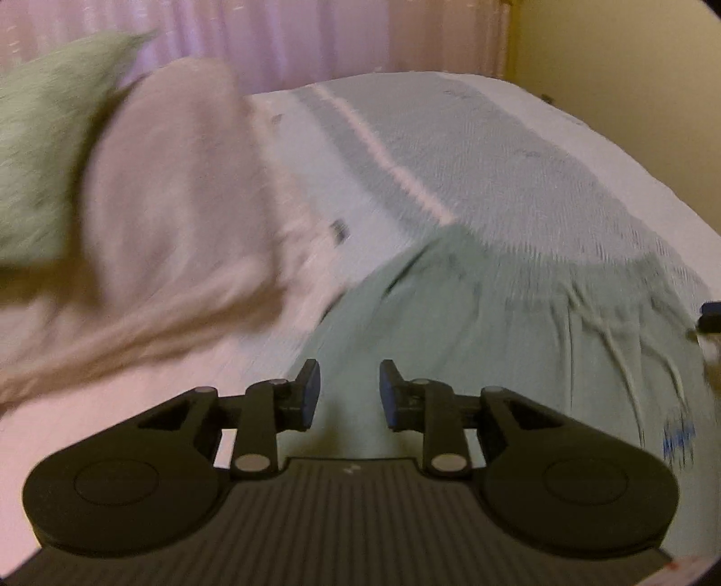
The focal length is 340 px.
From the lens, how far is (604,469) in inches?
1.94

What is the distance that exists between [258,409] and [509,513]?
6.8 cm

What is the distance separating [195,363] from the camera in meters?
0.265

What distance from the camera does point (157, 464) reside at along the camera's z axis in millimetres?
55

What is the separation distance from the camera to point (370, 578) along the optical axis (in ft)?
0.119

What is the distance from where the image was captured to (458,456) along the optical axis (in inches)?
2.55

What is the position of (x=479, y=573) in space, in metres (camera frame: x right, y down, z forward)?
(0.018, 0.041, 0.035)

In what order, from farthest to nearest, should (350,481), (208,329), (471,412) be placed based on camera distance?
(208,329), (471,412), (350,481)

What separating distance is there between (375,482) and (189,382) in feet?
0.822

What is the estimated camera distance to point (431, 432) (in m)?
0.075

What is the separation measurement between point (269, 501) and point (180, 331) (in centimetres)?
24.7

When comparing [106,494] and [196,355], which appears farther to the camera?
[196,355]

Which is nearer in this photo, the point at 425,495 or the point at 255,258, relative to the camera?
the point at 425,495

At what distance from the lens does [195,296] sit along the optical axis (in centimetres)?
25.5

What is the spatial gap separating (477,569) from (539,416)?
0.055 m

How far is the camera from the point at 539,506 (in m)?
0.045

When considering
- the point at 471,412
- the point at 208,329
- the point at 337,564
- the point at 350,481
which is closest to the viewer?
the point at 337,564

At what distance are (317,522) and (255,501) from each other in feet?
0.042

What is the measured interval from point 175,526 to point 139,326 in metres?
0.256

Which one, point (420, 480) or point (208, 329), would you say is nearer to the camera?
point (420, 480)

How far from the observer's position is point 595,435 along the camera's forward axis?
0.199 feet

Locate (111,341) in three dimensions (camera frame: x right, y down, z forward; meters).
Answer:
(-0.217, 0.038, 0.236)

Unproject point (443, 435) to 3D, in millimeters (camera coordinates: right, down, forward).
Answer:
(21, 33, 74)
